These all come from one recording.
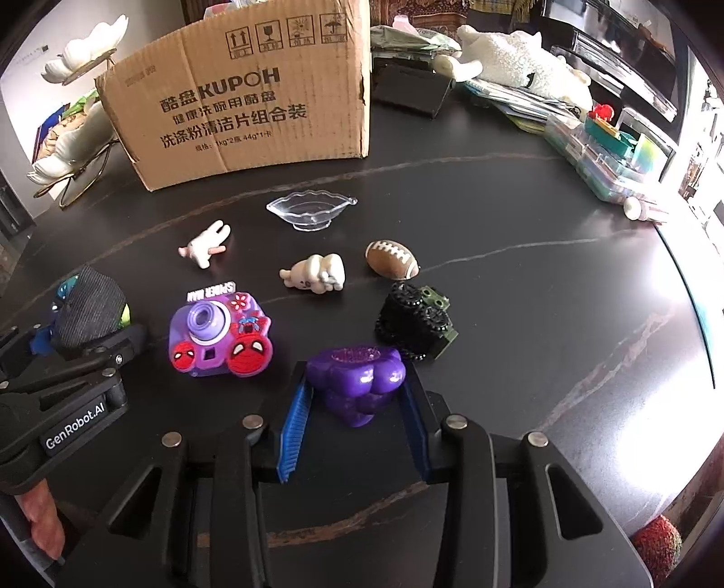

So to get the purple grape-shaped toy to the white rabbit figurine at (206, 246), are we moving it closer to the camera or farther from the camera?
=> farther
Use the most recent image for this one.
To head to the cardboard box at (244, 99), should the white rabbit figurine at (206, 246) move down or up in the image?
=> up
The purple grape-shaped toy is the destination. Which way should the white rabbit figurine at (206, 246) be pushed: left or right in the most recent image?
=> right
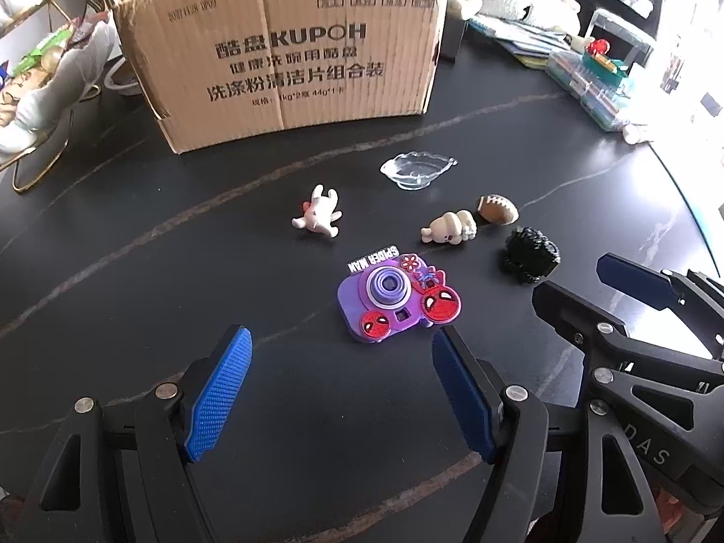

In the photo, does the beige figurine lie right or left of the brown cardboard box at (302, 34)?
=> right
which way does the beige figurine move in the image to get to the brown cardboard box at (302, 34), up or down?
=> up
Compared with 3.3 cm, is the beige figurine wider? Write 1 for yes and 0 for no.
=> 0
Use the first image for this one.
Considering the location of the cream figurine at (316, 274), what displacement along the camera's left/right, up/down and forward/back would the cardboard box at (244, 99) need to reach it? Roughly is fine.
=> 6 cm to the right, 14 cm down, 2 cm back
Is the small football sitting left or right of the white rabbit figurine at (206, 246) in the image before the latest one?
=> right
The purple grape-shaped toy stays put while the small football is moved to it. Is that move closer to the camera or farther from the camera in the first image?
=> closer
